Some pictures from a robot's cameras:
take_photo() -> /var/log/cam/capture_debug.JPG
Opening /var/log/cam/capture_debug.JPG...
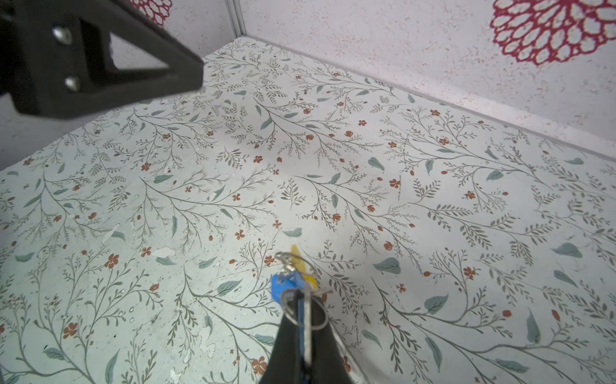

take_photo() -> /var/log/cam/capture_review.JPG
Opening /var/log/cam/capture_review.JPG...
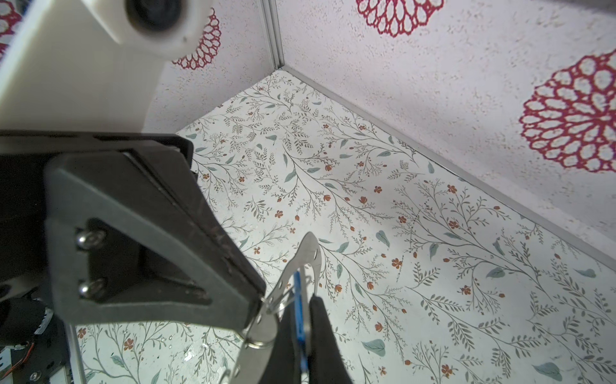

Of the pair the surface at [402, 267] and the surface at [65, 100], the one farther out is the surface at [402, 267].
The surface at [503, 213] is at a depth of 404 millimetres.
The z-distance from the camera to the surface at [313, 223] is 428 millimetres.
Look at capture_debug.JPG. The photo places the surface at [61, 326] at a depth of 259 millimetres.
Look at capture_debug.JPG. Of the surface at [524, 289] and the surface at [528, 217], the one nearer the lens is the surface at [524, 289].
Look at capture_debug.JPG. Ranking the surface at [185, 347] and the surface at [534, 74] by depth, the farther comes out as the surface at [534, 74].
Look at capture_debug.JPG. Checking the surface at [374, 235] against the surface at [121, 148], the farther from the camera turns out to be the surface at [121, 148].
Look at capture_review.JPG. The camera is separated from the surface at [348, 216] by 429 millimetres.
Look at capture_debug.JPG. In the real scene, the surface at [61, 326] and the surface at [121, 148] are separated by 290 millimetres, point to point.
